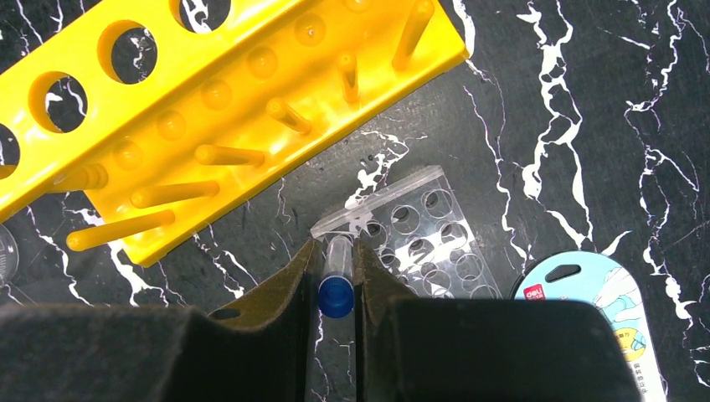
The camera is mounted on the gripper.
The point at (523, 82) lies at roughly 8.3 inches from the camera.
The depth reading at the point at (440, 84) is 8.4 inches.
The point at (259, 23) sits 4.9 inches from the camera.
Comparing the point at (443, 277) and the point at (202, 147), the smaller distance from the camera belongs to the point at (202, 147).
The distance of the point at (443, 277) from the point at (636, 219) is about 4.8 inches.
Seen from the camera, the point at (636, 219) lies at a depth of 8.6 inches.
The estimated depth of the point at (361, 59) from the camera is 7.8 inches.
